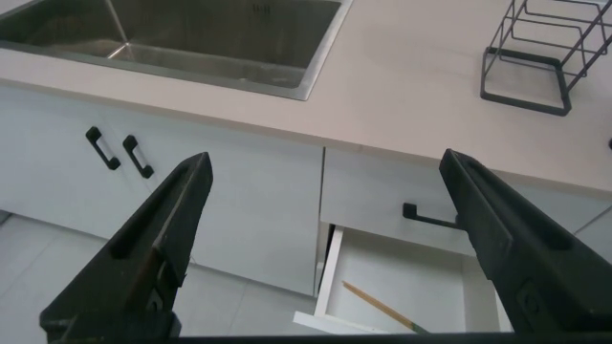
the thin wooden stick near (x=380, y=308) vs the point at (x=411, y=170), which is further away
the thin wooden stick near (x=380, y=308)
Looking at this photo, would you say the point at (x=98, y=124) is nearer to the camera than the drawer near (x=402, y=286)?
yes
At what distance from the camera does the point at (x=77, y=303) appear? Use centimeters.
roughly 6.5 cm
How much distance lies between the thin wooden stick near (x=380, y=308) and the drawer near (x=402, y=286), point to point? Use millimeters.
roughly 72 mm
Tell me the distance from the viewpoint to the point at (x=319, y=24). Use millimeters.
roughly 681 mm
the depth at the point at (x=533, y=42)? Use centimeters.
roughly 56.8 cm
